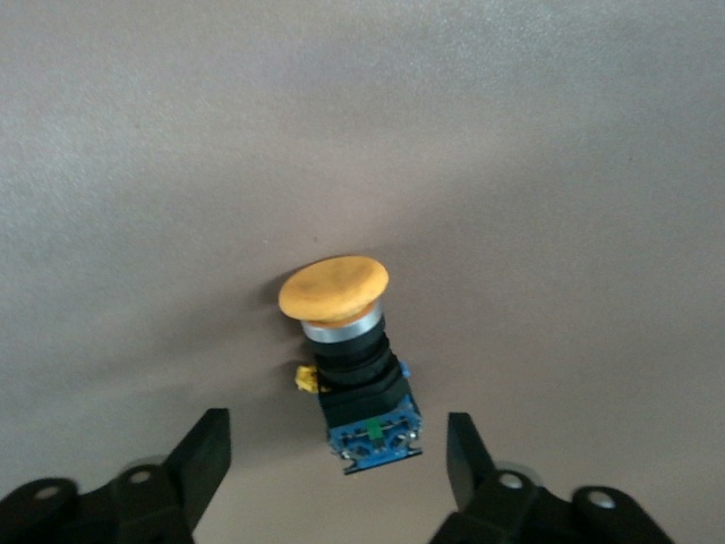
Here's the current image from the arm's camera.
Seen from the camera, point x=213, y=511 lies at a depth of 0.199 m.
The distance from the camera to point x=387, y=504 comes out to 0.211 m.
Point x=672, y=314 and point x=79, y=282 are 0.244 m apart.
